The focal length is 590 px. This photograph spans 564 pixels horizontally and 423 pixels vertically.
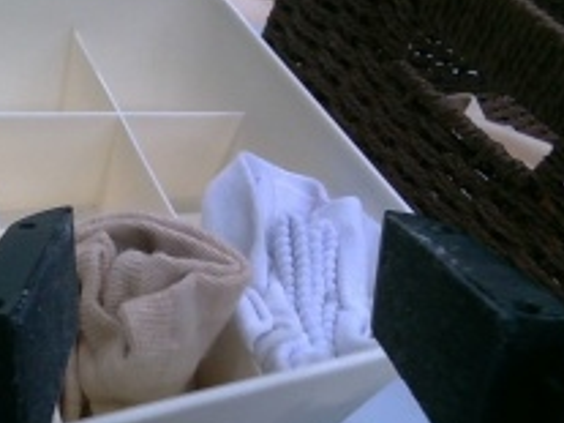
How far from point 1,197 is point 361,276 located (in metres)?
0.14

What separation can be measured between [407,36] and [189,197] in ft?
0.40

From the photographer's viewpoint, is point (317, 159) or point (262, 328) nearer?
point (262, 328)

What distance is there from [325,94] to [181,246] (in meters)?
0.19

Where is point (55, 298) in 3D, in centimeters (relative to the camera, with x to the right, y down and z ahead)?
(-3.3, 1.3, 8.1)

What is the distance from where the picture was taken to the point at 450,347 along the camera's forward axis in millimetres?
86

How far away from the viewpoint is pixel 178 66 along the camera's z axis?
0.28 meters

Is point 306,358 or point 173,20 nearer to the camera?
point 306,358

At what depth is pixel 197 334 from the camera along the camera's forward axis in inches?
5.47

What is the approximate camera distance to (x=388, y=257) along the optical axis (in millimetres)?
103

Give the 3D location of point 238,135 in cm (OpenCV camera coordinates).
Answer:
(-1.9, -3.2, 25.5)

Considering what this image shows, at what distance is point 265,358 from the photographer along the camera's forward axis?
0.517ft

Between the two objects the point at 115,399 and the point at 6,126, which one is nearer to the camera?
the point at 115,399

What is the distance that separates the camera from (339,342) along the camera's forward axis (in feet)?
0.57

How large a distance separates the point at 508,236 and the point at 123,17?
18.8 centimetres

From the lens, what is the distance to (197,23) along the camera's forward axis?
0.27 meters

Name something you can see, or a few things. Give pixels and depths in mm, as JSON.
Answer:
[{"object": "white sock", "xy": [287, 274], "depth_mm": 180}, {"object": "rolled beige sock", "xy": [151, 309], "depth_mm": 130}]

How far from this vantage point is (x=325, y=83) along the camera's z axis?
0.33m
